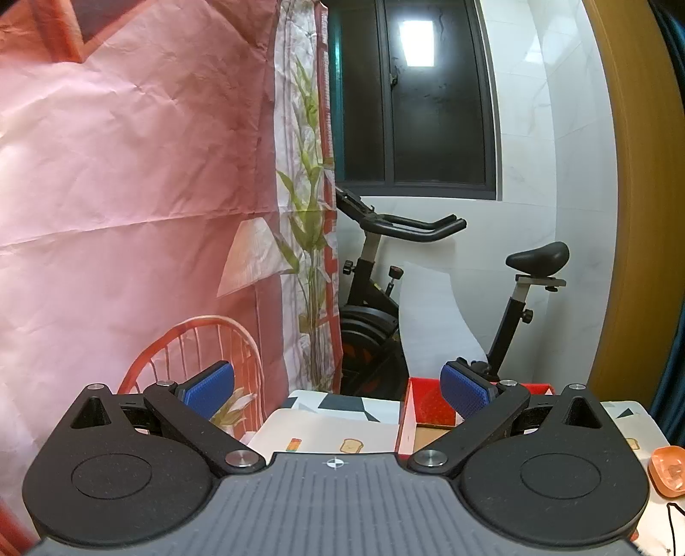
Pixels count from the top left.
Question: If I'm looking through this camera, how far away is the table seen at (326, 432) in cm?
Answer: I'd say 63.5 cm.

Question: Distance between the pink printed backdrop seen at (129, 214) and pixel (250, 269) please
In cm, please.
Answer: 29.1 cm or so.

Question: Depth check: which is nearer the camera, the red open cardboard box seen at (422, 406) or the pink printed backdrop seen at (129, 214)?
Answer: The pink printed backdrop sits closer.

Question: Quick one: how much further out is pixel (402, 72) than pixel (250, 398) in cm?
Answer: Around 72.6 cm, I think.

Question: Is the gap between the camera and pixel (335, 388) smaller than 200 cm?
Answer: yes

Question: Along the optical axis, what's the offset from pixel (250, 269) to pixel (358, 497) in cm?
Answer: Close to -52.9 cm.

